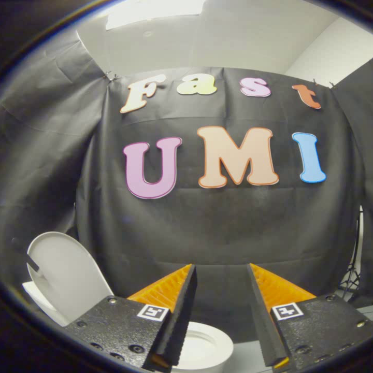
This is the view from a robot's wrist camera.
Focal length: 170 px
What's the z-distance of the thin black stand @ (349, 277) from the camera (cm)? That's 44.9 centimetres.
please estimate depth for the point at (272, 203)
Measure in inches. Roughly 24.1 inches.
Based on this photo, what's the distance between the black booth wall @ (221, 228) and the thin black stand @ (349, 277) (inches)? Straight line: 35.4 inches.
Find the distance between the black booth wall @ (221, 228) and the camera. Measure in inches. Approximately 24.3 inches.
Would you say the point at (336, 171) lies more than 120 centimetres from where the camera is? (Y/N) N.
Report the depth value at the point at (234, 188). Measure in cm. The camera is 65.1 centimetres from the point at (234, 188).
